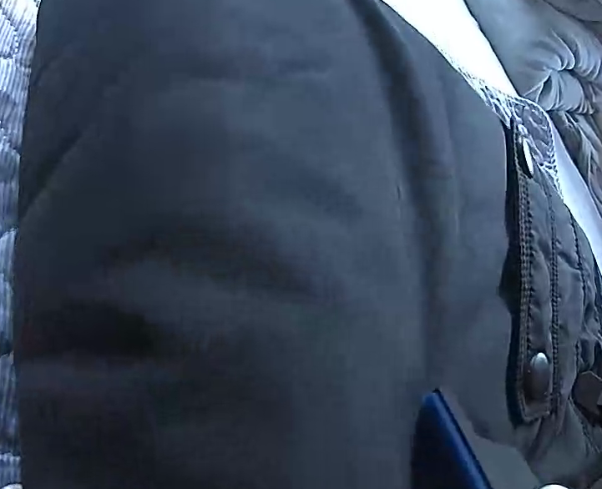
distance from camera to the spot at pixel [11, 281]	0.126 metres
the spot at pixel [279, 324] depth estimate	0.088 metres
Euclidean the spot at pixel [245, 412]–the spot at pixel [279, 324]	0.016 metres
dist the spot at pixel [11, 281] to the spot at pixel [253, 195]	0.080 metres
Distance (the spot at pixel [208, 182], the spot at pixel [379, 446])	0.060 metres
depth reading for the spot at pixel [245, 412]	0.081 metres
camera-to-spot at pixel [208, 182] distance	0.094 metres
the spot at pixel [270, 36] depth from viewpoint	0.113 metres
